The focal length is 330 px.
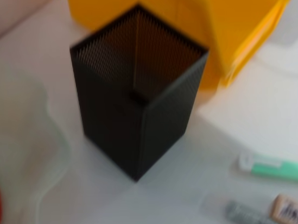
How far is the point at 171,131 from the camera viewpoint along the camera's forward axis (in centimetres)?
28.6

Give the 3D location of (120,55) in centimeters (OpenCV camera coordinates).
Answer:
(-2.5, -4.9, 28.5)

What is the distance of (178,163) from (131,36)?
4.87 inches

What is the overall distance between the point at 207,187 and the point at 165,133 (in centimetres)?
6.7

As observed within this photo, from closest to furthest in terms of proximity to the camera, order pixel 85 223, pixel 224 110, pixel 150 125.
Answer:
1. pixel 150 125
2. pixel 85 223
3. pixel 224 110

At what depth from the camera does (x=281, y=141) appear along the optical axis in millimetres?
334

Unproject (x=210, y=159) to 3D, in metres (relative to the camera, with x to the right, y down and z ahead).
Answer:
(0.058, 0.045, 0.316)

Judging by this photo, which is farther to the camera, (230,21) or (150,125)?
(230,21)

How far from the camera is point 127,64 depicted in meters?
0.31

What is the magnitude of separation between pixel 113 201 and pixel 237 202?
107mm

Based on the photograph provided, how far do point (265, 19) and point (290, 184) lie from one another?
6.51 inches

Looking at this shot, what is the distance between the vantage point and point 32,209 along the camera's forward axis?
265mm

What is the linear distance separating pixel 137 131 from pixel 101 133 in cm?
5.9

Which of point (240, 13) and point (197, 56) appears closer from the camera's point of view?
point (197, 56)

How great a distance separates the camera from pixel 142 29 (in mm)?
277

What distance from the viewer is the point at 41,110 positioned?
0.29 m

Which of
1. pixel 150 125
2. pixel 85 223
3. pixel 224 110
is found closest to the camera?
pixel 150 125

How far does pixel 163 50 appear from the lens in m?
0.28

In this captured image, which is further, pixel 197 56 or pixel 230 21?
pixel 230 21

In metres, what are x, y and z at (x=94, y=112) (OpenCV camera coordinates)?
(-0.044, 0.001, 0.265)

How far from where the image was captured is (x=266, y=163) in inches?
11.82

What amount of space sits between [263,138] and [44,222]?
0.22m

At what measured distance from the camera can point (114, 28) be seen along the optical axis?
26.0 centimetres
